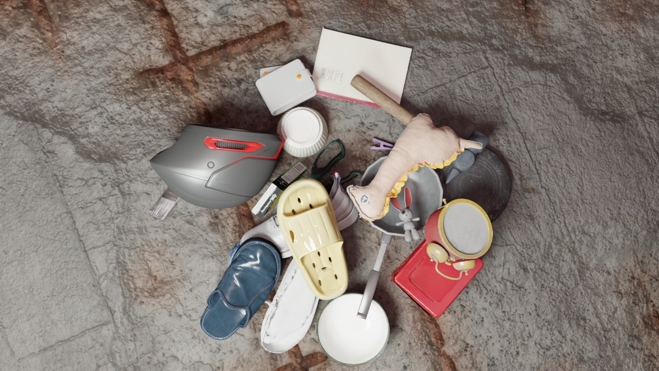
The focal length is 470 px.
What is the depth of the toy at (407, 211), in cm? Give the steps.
Edge pixels: (395, 197), (410, 241)
True size across the line of sight: about 9.6 cm
Size in pixels = sqrt((410 - 395)^2 + (241 - 197)^2) = 46 px
Distance = focal length * true size / size in pixels = 470 * 9.6 / 46 = 98.1 cm
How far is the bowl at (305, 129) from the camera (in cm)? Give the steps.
Edge pixels: (302, 106), (302, 158)
True size across the line of sight: about 11.2 cm
Size in pixels = 158 - 106 = 52 px
Distance = focal length * true size / size in pixels = 470 * 11.2 / 52 = 101.2 cm
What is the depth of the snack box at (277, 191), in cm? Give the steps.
Edge pixels: (301, 162), (254, 214)
True size across the line of sight: about 14.4 cm
Size in pixels = sqrt((301 - 254)^2 + (214 - 162)^2) = 70 px
Distance = focal length * true size / size in pixels = 470 * 14.4 / 70 = 96.7 cm
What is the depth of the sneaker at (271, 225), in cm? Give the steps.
Edge pixels: (230, 258), (340, 185)
True size across the line of sight: about 27.6 cm
Size in pixels = sqrt((340 - 230)^2 + (258 - 185)^2) = 132 px
Distance = focal length * true size / size in pixels = 470 * 27.6 / 132 = 98.3 cm
